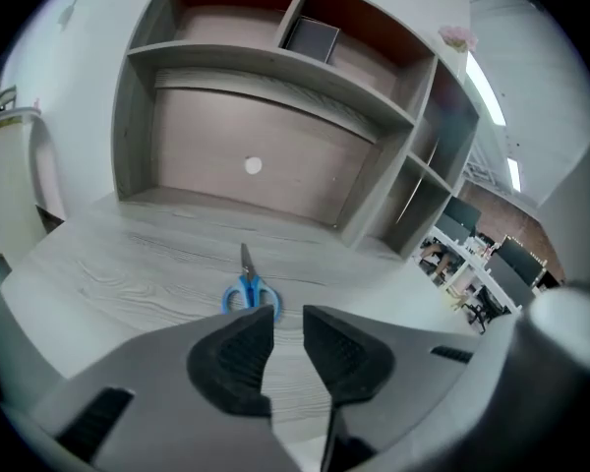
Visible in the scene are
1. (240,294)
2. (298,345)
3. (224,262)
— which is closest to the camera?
(298,345)

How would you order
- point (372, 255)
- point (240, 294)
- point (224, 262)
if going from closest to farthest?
1. point (240, 294)
2. point (224, 262)
3. point (372, 255)

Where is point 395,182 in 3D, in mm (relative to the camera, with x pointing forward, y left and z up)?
(359, -285, 151)

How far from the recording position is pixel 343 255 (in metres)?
0.295

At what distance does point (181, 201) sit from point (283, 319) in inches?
11.99

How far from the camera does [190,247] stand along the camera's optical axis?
17.9 cm

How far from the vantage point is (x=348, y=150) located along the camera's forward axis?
1.027ft

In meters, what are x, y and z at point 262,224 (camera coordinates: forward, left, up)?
(0.290, 0.066, 0.023)

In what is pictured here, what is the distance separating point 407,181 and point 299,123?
1.153 feet

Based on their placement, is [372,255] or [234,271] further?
[372,255]

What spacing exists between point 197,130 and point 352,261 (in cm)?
43.0

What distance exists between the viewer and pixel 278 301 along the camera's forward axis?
160 millimetres

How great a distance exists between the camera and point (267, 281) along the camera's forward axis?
0.593 feet

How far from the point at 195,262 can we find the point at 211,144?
0.851 ft

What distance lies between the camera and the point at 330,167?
0.331m

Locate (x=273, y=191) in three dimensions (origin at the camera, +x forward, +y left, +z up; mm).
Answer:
(347, 51, 109)

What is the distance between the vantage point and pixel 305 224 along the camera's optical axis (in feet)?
1.163

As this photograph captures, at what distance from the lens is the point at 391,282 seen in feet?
0.872

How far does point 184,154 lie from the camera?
0.261 m

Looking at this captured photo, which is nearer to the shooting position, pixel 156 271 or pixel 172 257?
pixel 156 271

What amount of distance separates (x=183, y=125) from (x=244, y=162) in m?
0.165

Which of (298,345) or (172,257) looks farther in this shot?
(172,257)

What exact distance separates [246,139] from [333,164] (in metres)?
0.207
